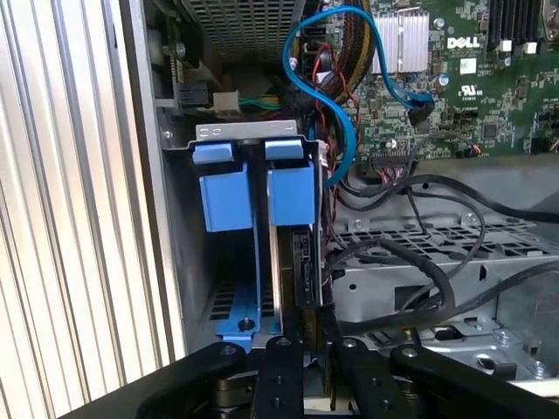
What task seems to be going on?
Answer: Working on a computer's drive bay
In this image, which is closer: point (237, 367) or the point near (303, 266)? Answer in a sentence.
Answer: I'd say point (237, 367).
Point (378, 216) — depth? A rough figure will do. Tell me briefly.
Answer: About 12 inches from the camera.
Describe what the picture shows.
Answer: A black gripper reaches into an open metal computer case with blue plastic drive brackets, several cables and a green circuit board.
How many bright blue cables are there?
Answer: One
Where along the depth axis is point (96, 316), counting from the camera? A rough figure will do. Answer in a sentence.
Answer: It's 13 inches away.
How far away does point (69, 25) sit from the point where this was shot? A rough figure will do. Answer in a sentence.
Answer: Point (69, 25) sits about 11 inches away.
